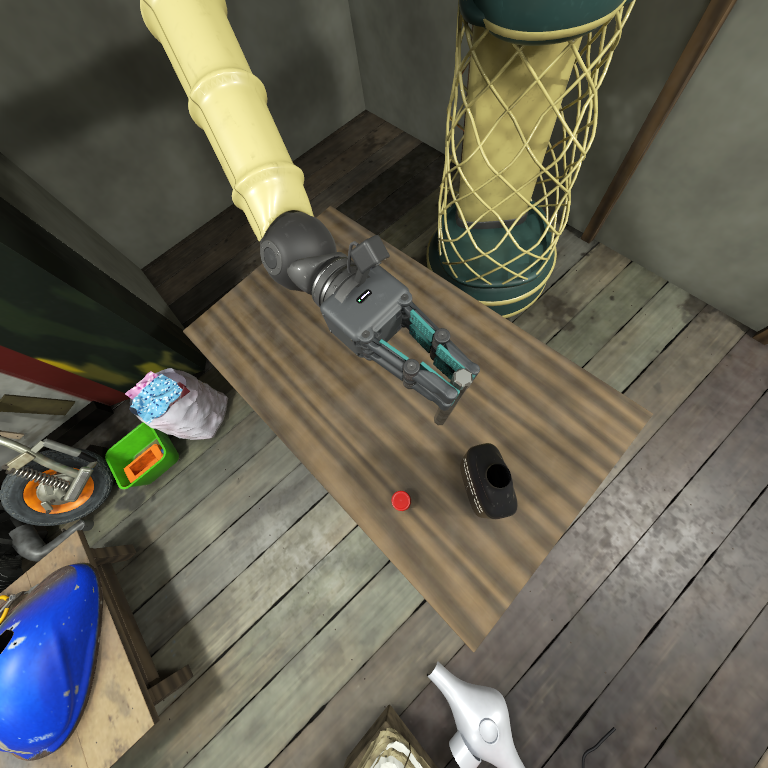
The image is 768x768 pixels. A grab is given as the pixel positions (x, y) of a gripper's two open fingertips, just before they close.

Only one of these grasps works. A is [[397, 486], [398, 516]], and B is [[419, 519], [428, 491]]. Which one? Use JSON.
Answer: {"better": "A", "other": "misses"}

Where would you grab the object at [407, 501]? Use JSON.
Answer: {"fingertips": [[397, 515], [405, 487]]}

